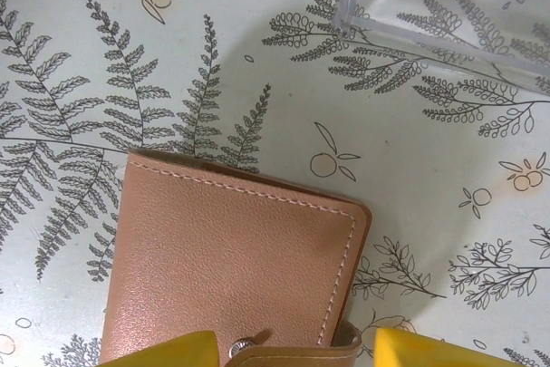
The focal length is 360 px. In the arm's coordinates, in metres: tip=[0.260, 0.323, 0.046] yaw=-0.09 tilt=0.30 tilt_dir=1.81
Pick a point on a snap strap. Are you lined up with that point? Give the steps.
Snap strap: at (298, 362)
Going straight down, the gripper lands at: (300, 324)
Gap right in the image ≈ 0.000 m
Gap up in the image ≈ -0.008 m
Image right, in the arm's axes = (cos(yaw), sin(yaw)) = (cos(-0.09), sin(-0.09)) = (0.996, -0.090)
Image up, in the arm's axes = (-sin(yaw), cos(yaw)) = (0.090, 0.996)
Move = gap right · image right + gap up · image up = 0.000 · (0.996, -0.090) + (-0.008) · (0.090, 0.996) = (-0.001, -0.008) m
Target = tip + move = (0.260, 0.323) + (-0.001, -0.008) = (0.259, 0.315) m
Length of the move = √((-0.001)² + (-0.008)²) = 0.008 m
Lined up (within 0.02 m)? 0.008 < 0.02, so yes
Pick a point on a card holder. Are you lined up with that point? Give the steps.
Card holder: at (226, 259)
Going straight down, the gripper lands at: (300, 324)
Gap right in the image ≈ -0.022 m
Gap up in the image ≈ 0.020 m
Image right, in the arm's axes = (cos(yaw), sin(yaw)) = (cos(-0.09), sin(-0.09)) = (0.996, -0.090)
Image up, in the arm's axes = (-sin(yaw), cos(yaw)) = (0.090, 0.996)
Move = gap right · image right + gap up · image up = -0.022 · (0.996, -0.090) + 0.020 · (0.090, 0.996) = (-0.020, 0.022) m
Target = tip + move = (0.260, 0.323) + (-0.020, 0.022) = (0.240, 0.345) m
Length of the move = √((-0.020)² + 0.022²) = 0.030 m
Lined up (within 0.02 m)? 0.030 ≥ 0.02, so no
